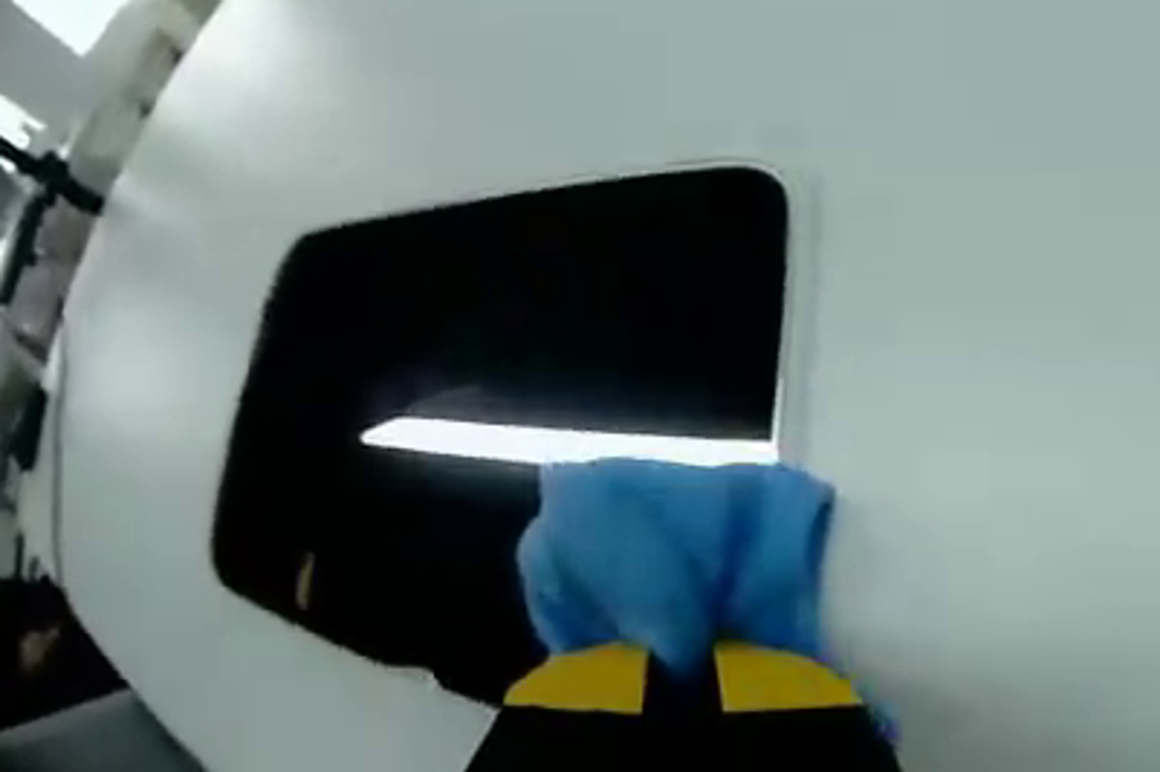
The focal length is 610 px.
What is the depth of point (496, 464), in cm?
16.5
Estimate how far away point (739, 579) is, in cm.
10.9
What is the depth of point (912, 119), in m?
0.159
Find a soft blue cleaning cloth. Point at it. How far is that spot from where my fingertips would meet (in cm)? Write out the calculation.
Where the fingertips would meet: pixel (705, 620), depth ≈ 12.8 cm
Soft blue cleaning cloth: pixel (672, 559), depth ≈ 10.6 cm
Forward = object depth - fingertip depth = 10.6 - 12.8 = -2.2 cm
Right of the fingertips ≈ -0.8 cm
Down from the fingertips ≈ -2.1 cm
Straight-line distance = √(forward² + right² + down²) = √((-2.2)² + (-0.8)² + (-2.1)²) = 3.1 cm
